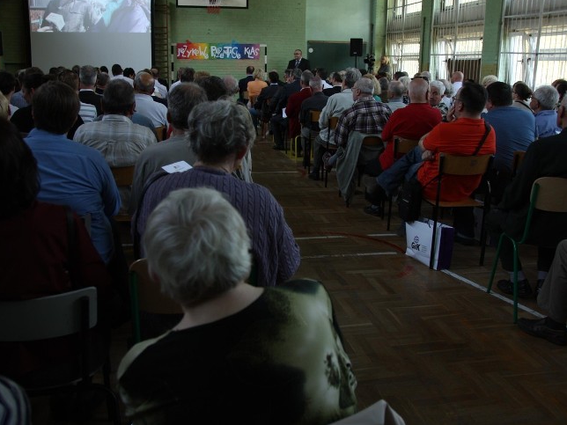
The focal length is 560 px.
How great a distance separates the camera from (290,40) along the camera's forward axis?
15.2 m

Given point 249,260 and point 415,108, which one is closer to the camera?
point 249,260

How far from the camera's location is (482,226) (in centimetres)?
421

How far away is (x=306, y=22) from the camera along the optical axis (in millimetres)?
15440

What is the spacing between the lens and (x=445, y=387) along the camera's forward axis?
8.13 ft

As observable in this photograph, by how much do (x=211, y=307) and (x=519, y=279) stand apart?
290 centimetres

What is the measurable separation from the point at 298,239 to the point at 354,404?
3.29 meters

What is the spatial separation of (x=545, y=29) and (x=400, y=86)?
4.89 meters

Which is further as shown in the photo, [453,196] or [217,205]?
[453,196]

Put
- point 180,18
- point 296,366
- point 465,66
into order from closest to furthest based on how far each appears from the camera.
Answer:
point 296,366 → point 465,66 → point 180,18

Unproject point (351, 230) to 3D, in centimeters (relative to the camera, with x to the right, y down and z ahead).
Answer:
(58, 16, 480)

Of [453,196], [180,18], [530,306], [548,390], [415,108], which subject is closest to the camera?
[548,390]

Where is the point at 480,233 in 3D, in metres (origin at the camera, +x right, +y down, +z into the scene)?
(1.57, 0.17, 4.50)

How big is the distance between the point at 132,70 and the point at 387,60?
8167 mm

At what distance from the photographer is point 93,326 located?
1.80m

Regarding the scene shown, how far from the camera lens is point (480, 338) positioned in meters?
2.93

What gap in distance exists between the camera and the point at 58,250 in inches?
68.0

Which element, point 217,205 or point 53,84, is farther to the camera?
point 53,84

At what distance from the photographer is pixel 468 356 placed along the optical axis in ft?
9.01

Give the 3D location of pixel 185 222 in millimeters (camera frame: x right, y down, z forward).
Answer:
(-198, 19, 1135)

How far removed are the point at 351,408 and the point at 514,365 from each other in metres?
1.75

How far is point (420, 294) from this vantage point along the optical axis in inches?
137

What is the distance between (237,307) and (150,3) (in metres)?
13.9
